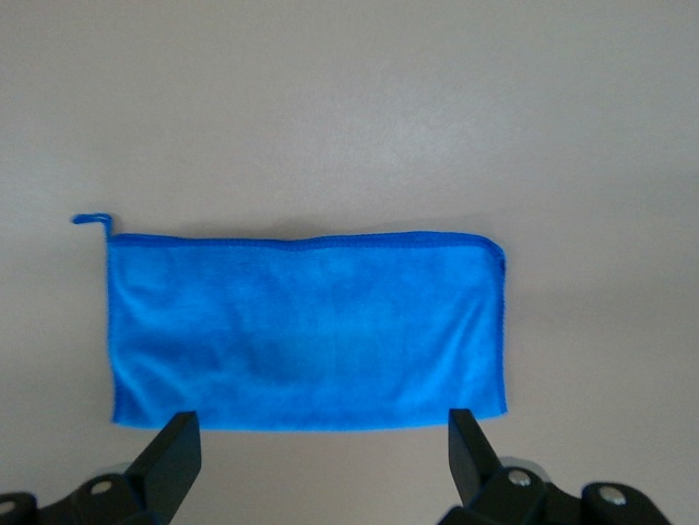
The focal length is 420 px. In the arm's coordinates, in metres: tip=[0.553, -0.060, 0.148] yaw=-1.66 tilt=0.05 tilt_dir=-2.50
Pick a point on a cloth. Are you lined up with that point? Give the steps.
Cloth: pixel (339, 333)
Where the gripper would land: (328, 314)
Error right in the picture ≈ 0.007 m
Error up in the picture ≈ -0.014 m
Picture right, in the arm's axes = (cos(yaw), sin(yaw)) = (cos(-1.66), sin(-1.66)) = (-0.089, -0.996)
Picture up, in the arm's axes = (-sin(yaw), cos(yaw)) = (0.996, -0.089)
Move = error right * picture right + error up * picture up = 0.007 * (-0.089, -0.996) + (-0.014) * (0.996, -0.089) = (-0.015, -0.006) m
New position = tip + move = (0.553, -0.060) + (-0.015, -0.006) = (0.538, -0.066) m
Distance to move = sqrt((-0.015)^2 + (-0.006)^2) = 0.016 m
Lined up (within 0.02 m)? 0.016 < 0.02, so yes
